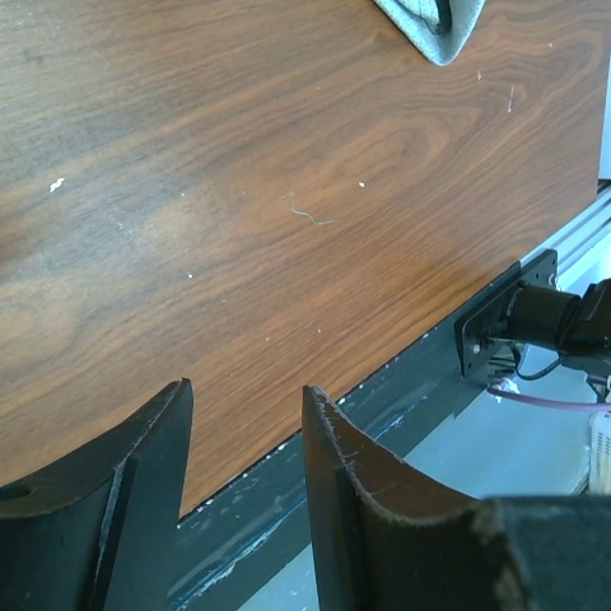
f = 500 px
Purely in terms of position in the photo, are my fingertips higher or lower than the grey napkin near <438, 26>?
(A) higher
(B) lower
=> B
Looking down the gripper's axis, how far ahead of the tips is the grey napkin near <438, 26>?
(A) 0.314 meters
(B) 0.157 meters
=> A
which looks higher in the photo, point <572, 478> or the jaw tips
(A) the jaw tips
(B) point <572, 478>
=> A
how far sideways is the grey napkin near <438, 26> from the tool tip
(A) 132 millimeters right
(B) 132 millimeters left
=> A
